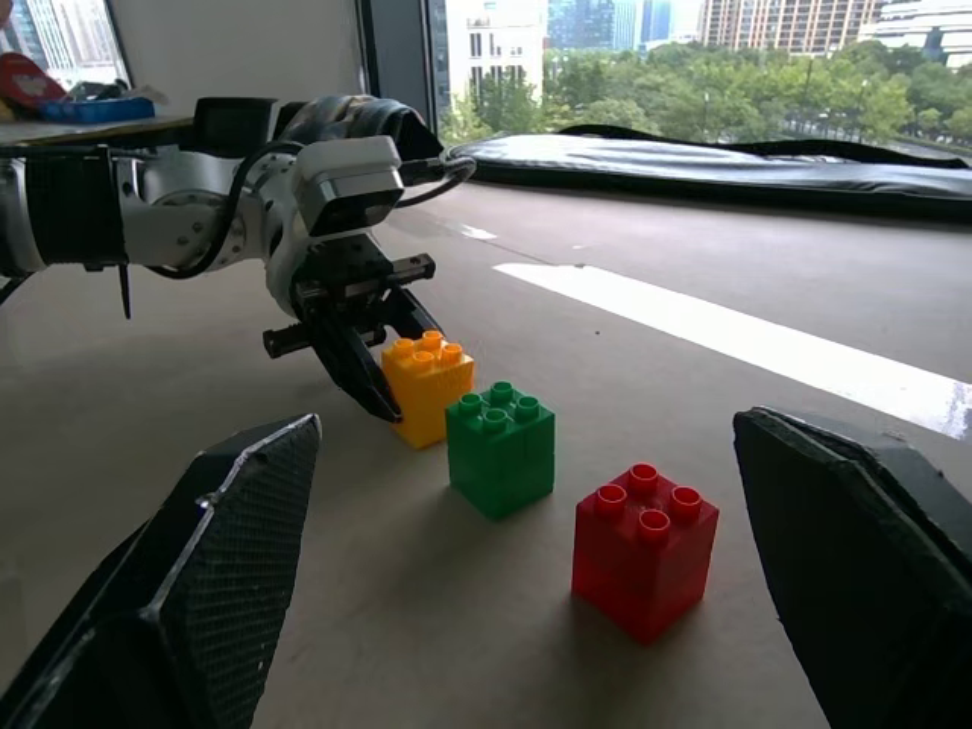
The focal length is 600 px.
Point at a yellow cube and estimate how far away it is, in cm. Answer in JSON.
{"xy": [427, 371], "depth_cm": 26.4}
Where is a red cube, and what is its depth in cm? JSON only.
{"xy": [646, 527], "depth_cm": 16.5}
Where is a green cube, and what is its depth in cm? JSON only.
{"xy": [497, 429], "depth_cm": 22.0}
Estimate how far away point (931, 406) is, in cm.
27.6
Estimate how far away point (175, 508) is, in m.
0.068
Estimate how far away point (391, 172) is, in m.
0.278
